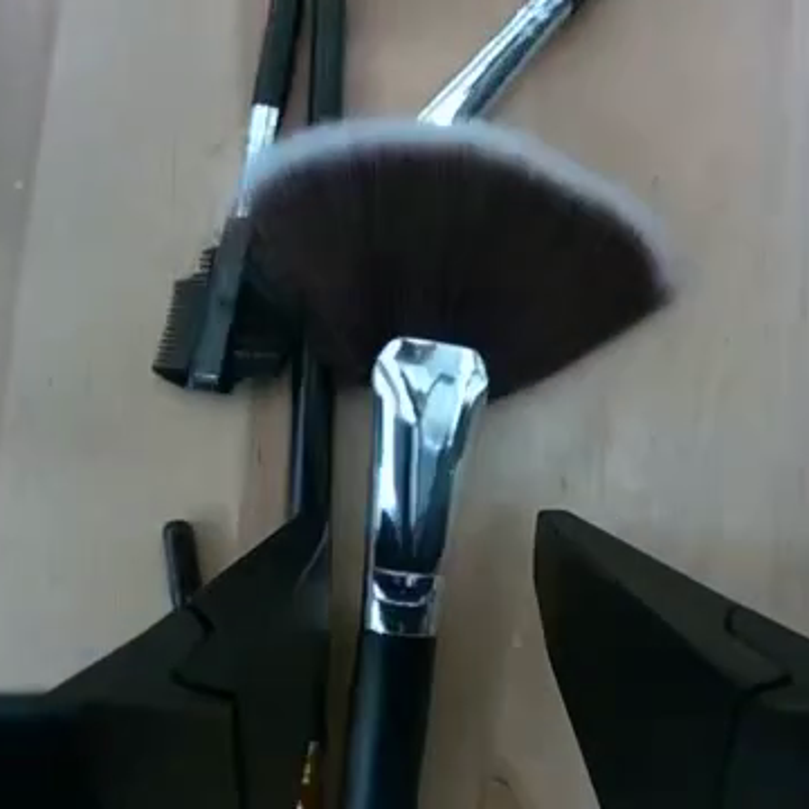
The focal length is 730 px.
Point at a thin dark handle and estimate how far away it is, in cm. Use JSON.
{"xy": [392, 666], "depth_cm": 10.8}
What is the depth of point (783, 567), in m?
0.118
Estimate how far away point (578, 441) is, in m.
0.121
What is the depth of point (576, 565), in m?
0.089
